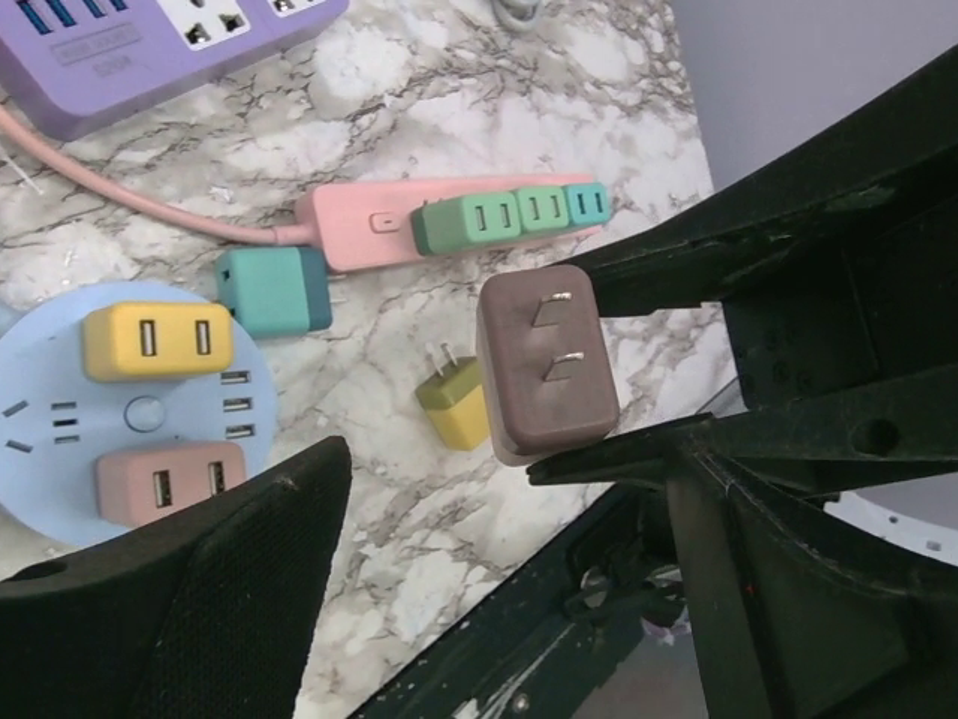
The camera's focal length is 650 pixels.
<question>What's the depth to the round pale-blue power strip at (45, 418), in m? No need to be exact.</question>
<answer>0.24 m</answer>
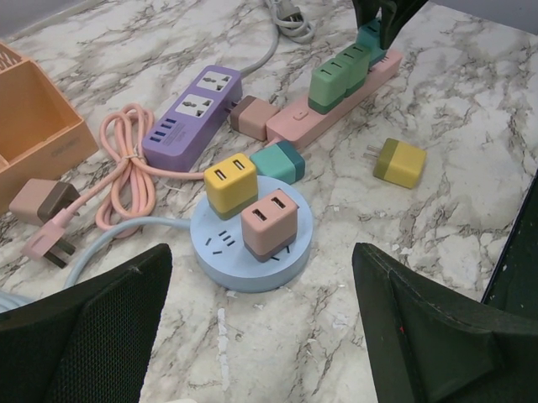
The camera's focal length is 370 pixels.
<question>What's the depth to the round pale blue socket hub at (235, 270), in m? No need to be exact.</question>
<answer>0.29 m</answer>
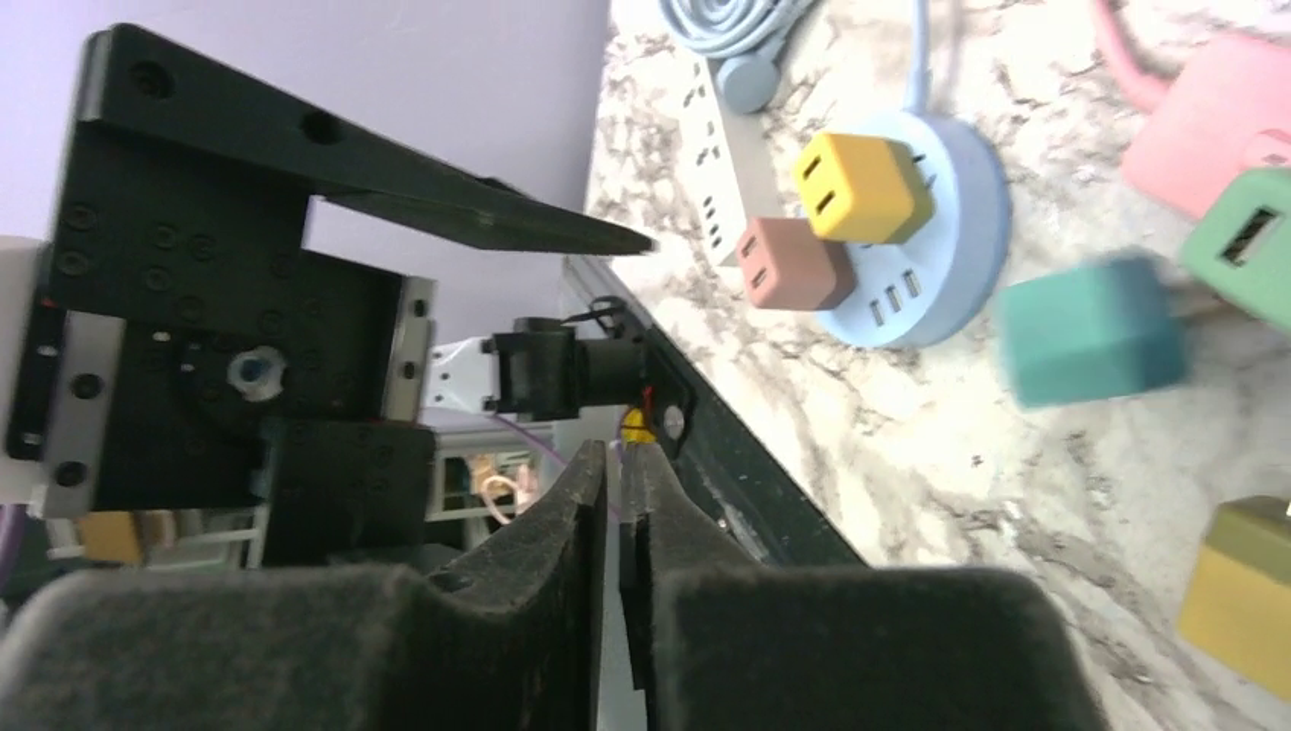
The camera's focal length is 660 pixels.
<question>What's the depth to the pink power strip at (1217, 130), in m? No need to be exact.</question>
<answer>0.18 m</answer>
